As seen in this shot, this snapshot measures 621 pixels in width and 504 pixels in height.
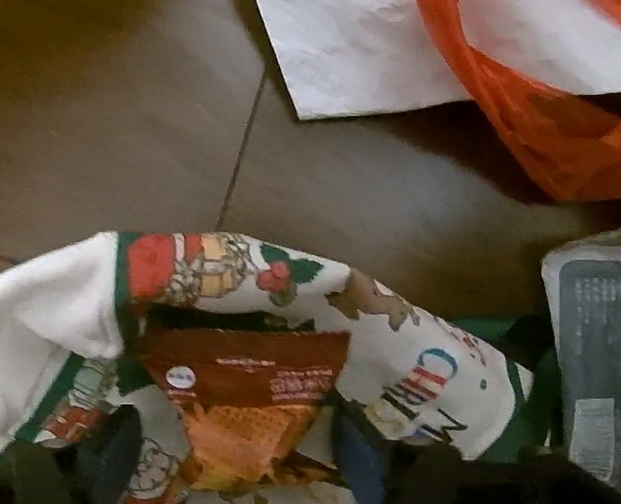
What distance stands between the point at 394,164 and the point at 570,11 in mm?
82

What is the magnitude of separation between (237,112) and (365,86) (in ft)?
0.142

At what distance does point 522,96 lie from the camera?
0.157m

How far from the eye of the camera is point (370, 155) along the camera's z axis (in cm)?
18.6

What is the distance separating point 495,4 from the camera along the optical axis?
14.4 cm

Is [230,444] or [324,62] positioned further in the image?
[324,62]

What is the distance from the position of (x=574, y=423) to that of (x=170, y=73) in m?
0.185

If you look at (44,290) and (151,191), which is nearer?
(44,290)

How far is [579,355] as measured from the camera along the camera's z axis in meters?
0.172

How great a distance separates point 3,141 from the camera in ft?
0.526

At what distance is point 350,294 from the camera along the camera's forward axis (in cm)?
14.0

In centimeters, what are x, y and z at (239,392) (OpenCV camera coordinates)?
(-1.8, 3.7, 13.9)

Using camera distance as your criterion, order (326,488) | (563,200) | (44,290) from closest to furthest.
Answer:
(44,290) < (326,488) < (563,200)

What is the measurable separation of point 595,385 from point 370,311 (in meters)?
0.096

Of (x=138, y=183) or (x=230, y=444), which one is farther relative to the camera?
(x=138, y=183)

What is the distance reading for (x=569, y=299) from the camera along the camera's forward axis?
17.4cm

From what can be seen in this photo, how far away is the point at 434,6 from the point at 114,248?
109mm

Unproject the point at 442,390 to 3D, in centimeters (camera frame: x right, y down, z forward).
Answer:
(3.9, 3.9, 15.2)

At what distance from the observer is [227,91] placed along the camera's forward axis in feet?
0.580

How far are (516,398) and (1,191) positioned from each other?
182 millimetres

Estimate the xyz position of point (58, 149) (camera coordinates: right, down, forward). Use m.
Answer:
(-0.082, -0.035, 0.164)

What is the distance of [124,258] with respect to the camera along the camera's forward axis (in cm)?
12.1

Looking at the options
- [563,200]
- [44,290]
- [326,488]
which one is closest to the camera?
[44,290]
